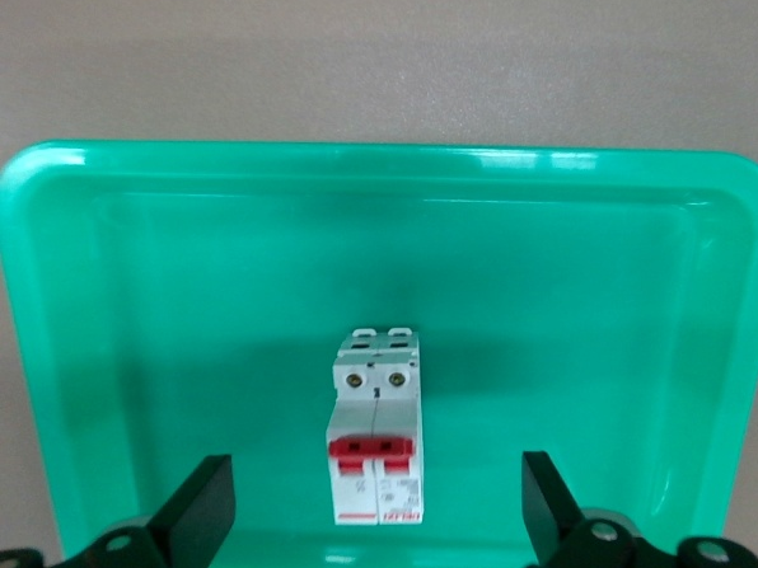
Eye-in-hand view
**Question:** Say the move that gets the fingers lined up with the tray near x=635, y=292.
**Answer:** right by 118 millimeters, up by 47 millimeters

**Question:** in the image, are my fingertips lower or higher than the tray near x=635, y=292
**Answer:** lower

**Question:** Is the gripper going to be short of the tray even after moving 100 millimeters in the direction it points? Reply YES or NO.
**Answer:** NO

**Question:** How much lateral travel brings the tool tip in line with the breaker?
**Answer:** left by 2 millimeters

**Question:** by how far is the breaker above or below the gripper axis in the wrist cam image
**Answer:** up by 4 millimeters

